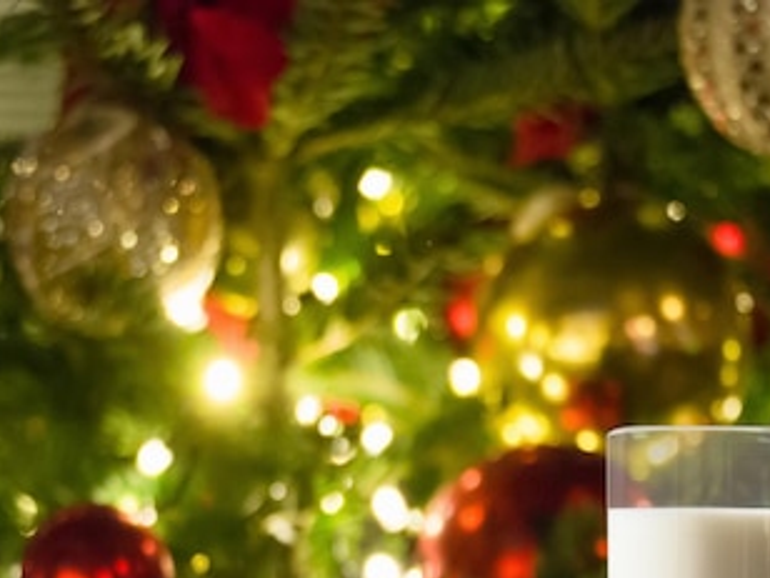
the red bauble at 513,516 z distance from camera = 1.28 m
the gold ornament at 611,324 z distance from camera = 1.33 m
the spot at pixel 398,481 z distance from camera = 1.48 m
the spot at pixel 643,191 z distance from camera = 1.43 m
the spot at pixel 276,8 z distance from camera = 1.26 m
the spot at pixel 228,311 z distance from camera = 1.50 m
